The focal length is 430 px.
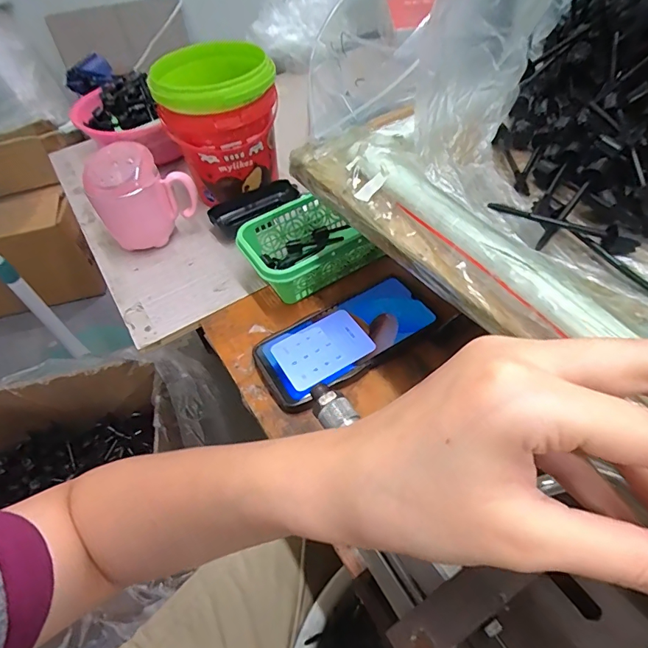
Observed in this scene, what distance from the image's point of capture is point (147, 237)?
500 millimetres

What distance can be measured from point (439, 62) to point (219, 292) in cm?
30.9

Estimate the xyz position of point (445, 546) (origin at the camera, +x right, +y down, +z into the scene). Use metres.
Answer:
(0.036, 0.067, 0.129)

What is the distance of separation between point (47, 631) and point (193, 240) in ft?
1.306

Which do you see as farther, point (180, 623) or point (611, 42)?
point (180, 623)

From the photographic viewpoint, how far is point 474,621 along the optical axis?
7.06 inches

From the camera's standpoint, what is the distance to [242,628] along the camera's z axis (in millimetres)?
382

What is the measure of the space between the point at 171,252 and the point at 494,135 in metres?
0.368

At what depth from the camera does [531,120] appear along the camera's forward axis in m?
0.334

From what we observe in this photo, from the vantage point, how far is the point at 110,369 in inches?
29.38

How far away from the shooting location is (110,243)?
0.523 meters

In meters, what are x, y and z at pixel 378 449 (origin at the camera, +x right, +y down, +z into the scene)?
(0.018, 0.041, 0.141)

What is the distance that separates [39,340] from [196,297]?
127.8 cm

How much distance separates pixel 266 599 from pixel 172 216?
41.8 centimetres

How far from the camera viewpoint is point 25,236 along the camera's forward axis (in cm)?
129.1

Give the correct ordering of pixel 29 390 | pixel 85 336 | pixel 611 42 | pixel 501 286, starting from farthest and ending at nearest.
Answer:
1. pixel 85 336
2. pixel 29 390
3. pixel 611 42
4. pixel 501 286

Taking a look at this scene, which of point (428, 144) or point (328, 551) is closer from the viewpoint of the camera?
point (428, 144)

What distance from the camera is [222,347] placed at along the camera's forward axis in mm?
410

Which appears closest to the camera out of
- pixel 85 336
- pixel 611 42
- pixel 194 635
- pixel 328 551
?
pixel 611 42

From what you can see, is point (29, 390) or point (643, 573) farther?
point (29, 390)

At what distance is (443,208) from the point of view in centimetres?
27.3

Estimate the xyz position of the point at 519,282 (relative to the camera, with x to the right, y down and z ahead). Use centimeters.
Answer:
(10.4, -2.2, 23.0)

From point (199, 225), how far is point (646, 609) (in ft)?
1.724
